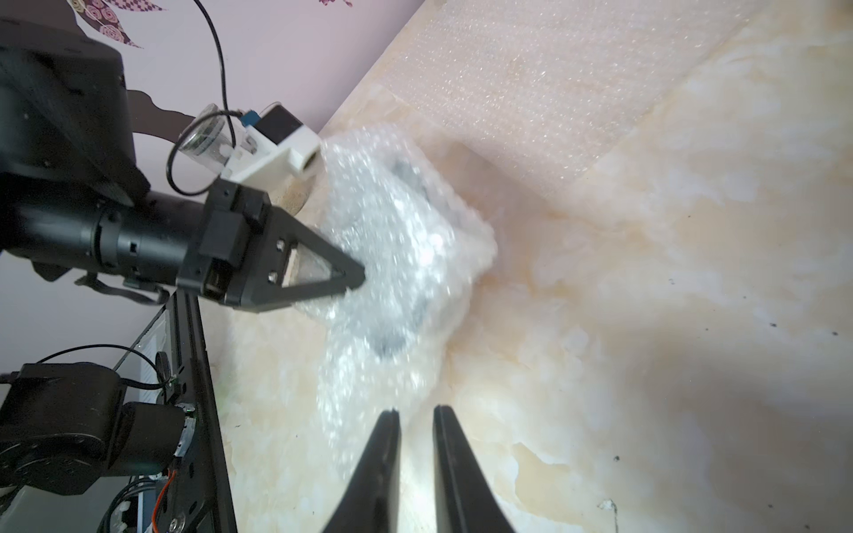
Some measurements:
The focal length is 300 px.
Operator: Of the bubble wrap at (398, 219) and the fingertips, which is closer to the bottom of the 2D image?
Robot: the fingertips
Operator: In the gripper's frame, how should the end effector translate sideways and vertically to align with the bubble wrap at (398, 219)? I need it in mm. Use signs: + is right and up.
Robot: (-13, 27)
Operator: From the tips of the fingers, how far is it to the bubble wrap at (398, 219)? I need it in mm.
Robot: 112
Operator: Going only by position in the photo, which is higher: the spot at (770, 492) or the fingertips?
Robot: the fingertips
